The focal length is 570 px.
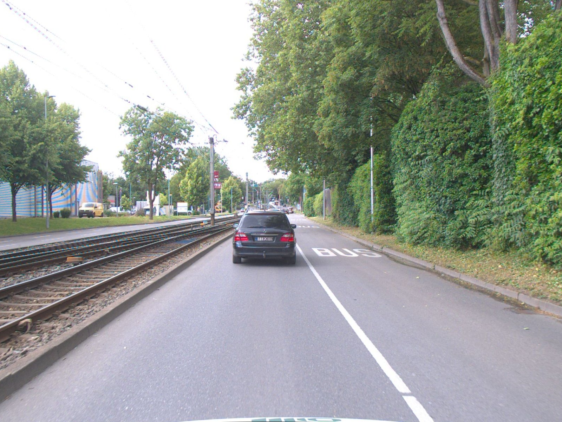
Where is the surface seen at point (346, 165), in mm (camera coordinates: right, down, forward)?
(4798, -3180, 41838)

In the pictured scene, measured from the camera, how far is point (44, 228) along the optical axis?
4939 cm

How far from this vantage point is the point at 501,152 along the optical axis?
48.0 ft

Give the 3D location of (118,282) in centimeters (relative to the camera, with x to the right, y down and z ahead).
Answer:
(-319, 134, 1104)

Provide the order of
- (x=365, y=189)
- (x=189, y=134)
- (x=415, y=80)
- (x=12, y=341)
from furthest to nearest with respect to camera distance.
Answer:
(x=189, y=134) → (x=365, y=189) → (x=415, y=80) → (x=12, y=341)

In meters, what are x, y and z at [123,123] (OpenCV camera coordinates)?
(-20.47, -10.77, 73.30)

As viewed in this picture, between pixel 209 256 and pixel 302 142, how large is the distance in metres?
23.3

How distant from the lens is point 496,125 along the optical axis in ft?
47.9

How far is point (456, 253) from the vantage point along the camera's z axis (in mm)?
16400

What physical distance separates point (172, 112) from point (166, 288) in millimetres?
68558

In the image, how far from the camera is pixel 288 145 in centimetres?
3676

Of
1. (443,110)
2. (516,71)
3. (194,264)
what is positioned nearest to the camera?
(516,71)

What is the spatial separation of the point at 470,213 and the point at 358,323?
33.5 feet

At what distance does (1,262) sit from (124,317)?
9427 mm

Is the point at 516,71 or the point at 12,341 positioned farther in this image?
the point at 516,71

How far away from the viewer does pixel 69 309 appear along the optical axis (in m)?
8.28

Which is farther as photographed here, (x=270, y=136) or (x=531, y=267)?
(x=270, y=136)

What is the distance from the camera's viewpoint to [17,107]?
4783 cm

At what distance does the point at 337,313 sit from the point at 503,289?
4224mm

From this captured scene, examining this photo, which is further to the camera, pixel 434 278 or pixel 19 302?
pixel 434 278

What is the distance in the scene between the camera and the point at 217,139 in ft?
168

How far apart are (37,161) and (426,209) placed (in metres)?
39.6

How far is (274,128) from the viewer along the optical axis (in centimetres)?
3699
